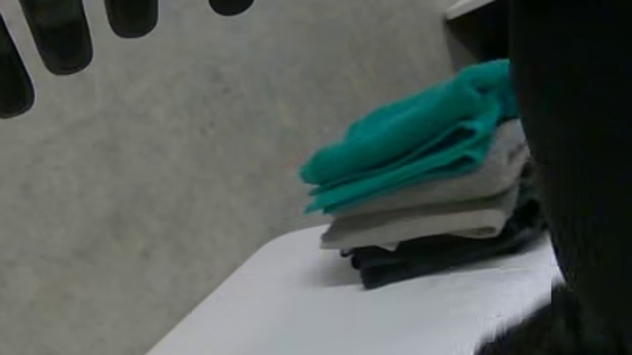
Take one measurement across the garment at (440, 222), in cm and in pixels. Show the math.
True size ≈ 20.1 cm
Opposite edges: (322, 244), (512, 209)
Size in the image = √((512 - 322)² + (244 - 209)²) = 193 px
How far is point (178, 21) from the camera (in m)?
0.96
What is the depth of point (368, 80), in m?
1.32
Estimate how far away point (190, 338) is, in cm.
79.0
